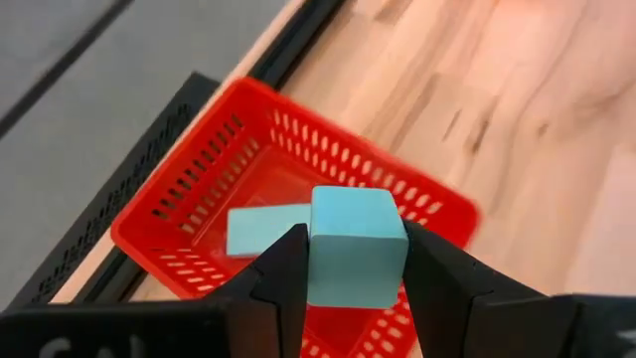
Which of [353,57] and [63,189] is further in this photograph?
[63,189]

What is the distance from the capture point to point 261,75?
0.23 meters

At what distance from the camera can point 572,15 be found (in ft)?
0.82

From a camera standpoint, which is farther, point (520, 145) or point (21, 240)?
point (21, 240)

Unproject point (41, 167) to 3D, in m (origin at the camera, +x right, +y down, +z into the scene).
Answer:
(-1.055, -0.055, 1.199)

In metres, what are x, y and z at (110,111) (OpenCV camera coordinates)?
(-0.830, -0.277, 1.258)

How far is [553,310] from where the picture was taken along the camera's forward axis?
0.04 meters

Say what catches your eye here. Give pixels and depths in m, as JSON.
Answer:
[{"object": "light-blue cube", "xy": [355, 244], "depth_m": 0.093}]

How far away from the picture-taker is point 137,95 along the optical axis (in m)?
1.27

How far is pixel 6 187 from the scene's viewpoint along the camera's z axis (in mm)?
1181

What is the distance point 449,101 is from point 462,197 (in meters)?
0.11

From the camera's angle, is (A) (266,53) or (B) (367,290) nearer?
(B) (367,290)

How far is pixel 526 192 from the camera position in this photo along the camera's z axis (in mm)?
208

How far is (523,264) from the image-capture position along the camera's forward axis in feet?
0.64

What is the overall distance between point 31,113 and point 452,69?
166.3 centimetres

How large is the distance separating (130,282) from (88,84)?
1.47 metres

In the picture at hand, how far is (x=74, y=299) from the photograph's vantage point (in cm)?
19.9

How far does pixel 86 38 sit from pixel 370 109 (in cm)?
168.8
